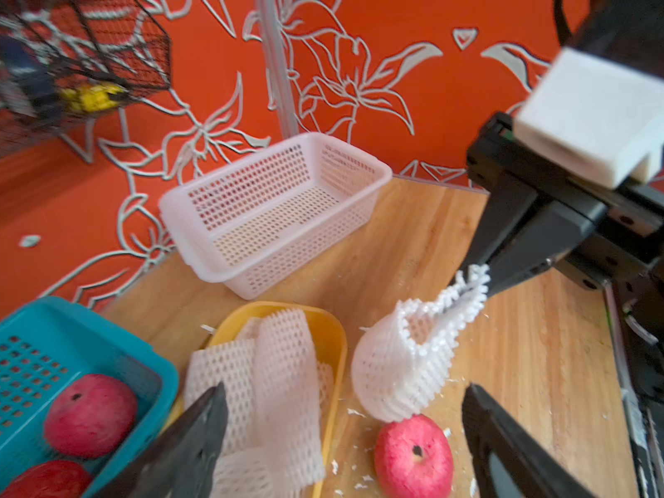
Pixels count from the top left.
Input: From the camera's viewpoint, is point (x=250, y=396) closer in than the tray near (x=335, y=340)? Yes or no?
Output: Yes
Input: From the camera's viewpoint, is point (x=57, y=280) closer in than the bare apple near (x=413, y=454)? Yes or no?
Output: No
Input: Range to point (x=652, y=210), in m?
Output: 0.126 meters
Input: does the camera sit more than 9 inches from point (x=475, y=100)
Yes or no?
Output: Yes
